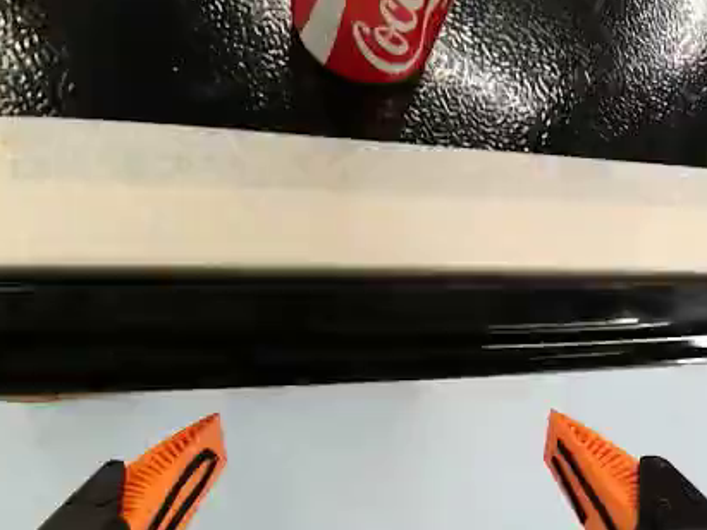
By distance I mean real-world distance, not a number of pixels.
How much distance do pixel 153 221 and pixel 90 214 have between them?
0.77 inches

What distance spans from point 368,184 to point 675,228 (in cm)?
13.9

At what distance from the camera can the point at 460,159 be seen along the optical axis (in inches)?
6.76

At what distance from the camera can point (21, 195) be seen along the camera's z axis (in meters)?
0.14

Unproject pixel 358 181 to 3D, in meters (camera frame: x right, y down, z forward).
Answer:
(0.002, -0.030, 0.162)

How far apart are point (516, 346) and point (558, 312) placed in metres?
0.02

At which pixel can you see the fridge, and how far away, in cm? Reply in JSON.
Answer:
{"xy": [140, 33], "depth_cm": 17.2}

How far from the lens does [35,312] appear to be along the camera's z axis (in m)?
0.14

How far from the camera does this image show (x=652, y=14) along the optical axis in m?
0.21

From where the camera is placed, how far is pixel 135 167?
151 mm

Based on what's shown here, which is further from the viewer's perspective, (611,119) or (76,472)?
(76,472)

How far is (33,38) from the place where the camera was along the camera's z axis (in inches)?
6.52

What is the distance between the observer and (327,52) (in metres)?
0.17

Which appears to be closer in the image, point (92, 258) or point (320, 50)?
point (92, 258)

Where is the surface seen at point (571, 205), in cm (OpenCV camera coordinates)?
(9.2, -2.5, 17.3)

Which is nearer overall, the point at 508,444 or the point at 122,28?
the point at 122,28

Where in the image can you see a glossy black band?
(329,334)

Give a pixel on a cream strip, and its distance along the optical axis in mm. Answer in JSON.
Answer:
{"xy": [329, 198], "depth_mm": 158}

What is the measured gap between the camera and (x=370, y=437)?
0.88m

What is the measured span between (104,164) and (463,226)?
0.421 feet
